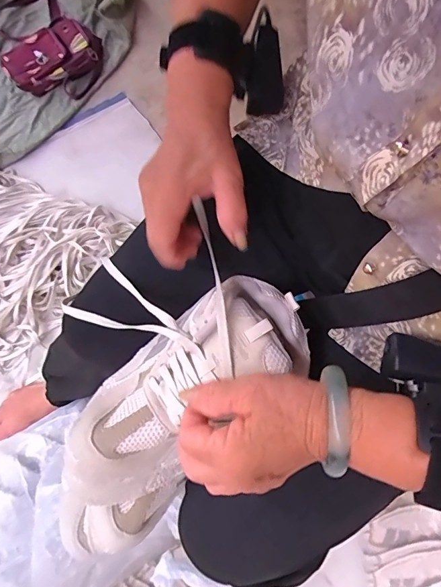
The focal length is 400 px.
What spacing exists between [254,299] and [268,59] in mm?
206

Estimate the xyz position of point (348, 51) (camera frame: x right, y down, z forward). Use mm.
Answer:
(73, -138, 208)

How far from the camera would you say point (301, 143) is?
0.30 meters

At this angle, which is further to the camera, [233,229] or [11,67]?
[11,67]

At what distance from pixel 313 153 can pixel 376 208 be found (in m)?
0.09

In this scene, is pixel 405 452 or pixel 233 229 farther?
pixel 233 229

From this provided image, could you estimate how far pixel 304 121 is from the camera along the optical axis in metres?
0.31

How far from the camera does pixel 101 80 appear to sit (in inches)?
34.43

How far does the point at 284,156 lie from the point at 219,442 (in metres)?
0.24

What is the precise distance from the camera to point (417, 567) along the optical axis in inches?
22.45

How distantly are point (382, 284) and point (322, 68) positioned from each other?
15.4 centimetres

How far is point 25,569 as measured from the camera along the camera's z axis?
1.739 ft

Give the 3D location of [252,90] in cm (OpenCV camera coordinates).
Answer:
(2.7, -16.6, 30.7)

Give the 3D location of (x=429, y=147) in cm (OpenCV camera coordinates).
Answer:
(10.0, -7.0, 17.5)

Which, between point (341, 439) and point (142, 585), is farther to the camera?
point (142, 585)

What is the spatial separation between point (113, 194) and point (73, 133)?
0.16 meters

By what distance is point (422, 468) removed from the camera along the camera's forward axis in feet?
0.72

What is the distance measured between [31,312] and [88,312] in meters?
0.44

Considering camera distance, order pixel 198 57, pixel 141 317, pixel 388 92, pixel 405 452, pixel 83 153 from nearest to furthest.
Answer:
pixel 388 92, pixel 405 452, pixel 198 57, pixel 141 317, pixel 83 153

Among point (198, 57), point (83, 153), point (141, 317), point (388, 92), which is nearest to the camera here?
point (388, 92)

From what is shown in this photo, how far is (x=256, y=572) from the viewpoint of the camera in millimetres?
362

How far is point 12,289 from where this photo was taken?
77.2cm

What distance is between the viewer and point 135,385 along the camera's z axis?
1.200ft
